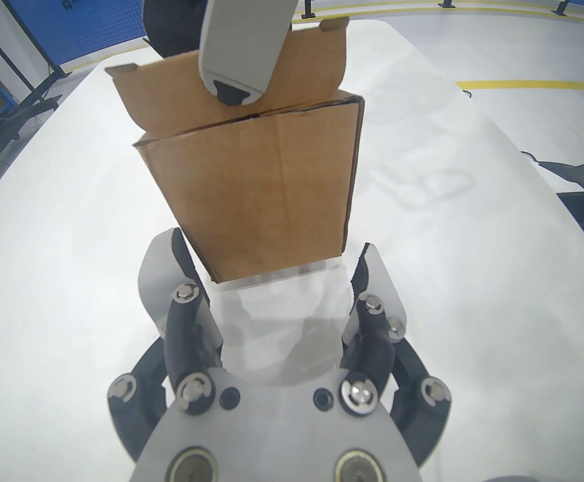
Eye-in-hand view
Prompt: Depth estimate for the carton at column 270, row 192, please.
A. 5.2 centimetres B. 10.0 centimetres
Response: B

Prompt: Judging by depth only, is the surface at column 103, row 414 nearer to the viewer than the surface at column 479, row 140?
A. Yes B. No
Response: A

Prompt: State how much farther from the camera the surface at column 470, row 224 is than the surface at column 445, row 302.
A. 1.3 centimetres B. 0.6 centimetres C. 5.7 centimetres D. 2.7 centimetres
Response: D

